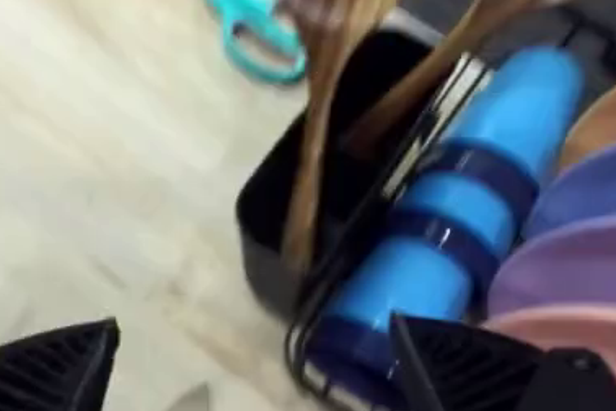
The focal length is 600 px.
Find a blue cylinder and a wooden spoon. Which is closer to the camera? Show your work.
Blue cylinder: at (465, 204), depth ≈ 33.7 cm
Wooden spoon: at (334, 17), depth ≈ 27.2 cm
Compare the depths: 27.2 < 33.7
Answer: wooden spoon
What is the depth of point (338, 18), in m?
0.272
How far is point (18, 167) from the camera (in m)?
0.427
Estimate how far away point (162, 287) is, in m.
0.408
